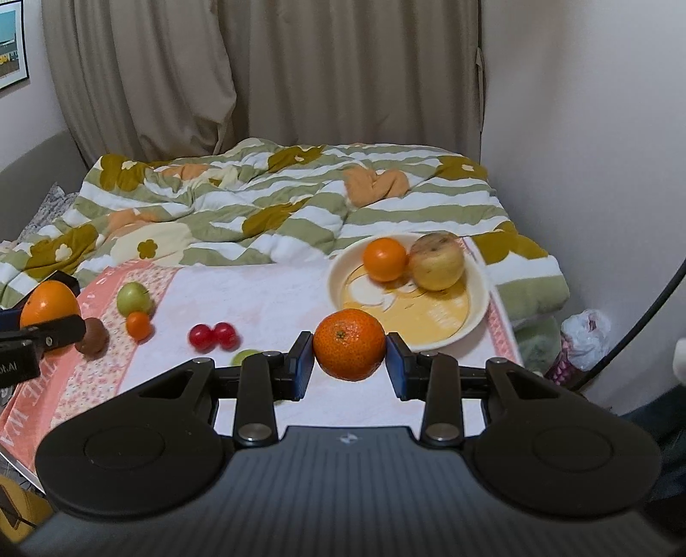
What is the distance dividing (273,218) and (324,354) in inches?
30.37

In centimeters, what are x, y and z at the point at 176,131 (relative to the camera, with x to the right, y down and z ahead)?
(-80.0, -61.8, 125.4)

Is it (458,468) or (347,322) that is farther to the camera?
(347,322)

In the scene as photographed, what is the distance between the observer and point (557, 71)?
63.9 cm

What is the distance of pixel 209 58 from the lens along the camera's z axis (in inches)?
41.46

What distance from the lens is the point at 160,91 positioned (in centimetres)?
111.6

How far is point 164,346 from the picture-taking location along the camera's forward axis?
1.153ft

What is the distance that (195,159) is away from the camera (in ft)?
4.384

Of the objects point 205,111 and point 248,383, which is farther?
point 205,111

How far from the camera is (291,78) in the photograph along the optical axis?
4.112 ft

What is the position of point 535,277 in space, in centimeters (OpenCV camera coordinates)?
(35.8, 2.5, 53.5)

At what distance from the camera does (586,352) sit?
0.584 metres

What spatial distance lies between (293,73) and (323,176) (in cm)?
59.8

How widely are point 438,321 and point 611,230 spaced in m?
0.577

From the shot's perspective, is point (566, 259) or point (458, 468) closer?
point (458, 468)

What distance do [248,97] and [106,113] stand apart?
0.802 m

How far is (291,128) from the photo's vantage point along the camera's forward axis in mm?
1431

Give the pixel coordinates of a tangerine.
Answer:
(349,351)
